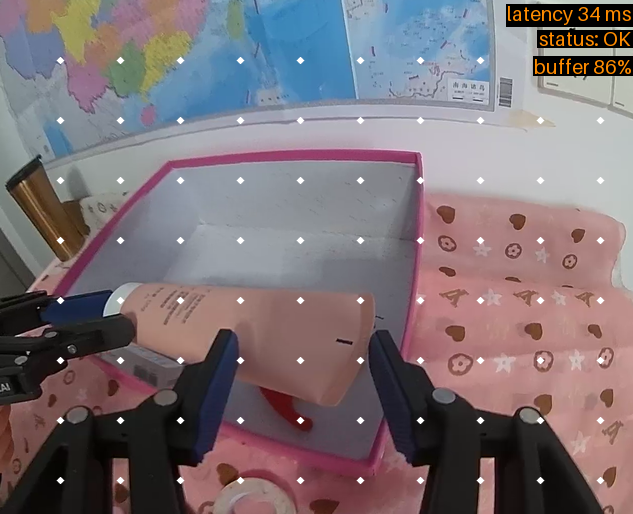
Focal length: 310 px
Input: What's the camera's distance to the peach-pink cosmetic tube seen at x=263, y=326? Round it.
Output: 13 cm.
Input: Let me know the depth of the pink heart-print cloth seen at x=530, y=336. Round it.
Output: 22 cm.
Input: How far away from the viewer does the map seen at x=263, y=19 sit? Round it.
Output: 22 cm.
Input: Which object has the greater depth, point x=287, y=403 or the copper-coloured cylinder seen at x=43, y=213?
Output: The copper-coloured cylinder seen at x=43, y=213.
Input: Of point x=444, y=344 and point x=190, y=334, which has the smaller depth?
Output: Point x=190, y=334.
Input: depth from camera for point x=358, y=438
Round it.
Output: 19 cm.
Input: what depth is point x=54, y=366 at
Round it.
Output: 10 cm.
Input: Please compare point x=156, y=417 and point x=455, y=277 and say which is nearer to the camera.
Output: Point x=156, y=417.
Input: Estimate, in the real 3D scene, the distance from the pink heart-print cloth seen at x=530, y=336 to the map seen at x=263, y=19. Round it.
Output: 38 cm.
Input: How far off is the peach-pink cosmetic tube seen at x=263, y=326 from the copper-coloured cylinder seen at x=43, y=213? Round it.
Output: 52 cm.
